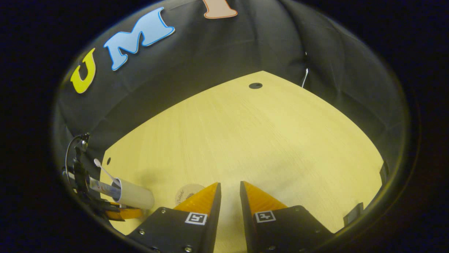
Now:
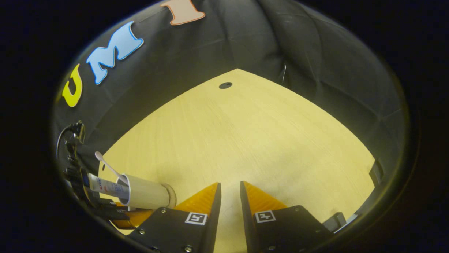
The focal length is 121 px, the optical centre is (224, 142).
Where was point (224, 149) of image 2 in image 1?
[262, 146]
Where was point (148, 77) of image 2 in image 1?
[173, 68]
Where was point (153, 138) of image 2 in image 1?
[175, 132]
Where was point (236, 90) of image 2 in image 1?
[265, 91]
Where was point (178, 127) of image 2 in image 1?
[206, 121]
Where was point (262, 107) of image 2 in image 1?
[294, 109]
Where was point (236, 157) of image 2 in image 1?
[275, 155]
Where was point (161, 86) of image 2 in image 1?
[186, 79]
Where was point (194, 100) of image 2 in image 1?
[222, 97]
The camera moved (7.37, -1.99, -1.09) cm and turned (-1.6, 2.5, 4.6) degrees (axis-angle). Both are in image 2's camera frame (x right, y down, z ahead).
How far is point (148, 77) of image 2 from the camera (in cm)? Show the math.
Same point in image 1: (173, 68)
Lens distortion: too large to triangulate
Depth by eye ≈ 36.1 cm
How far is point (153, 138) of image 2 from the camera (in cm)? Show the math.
Same point in image 1: (175, 132)
Lens distortion: too large to triangulate
Depth by eye ≈ 38.3 cm
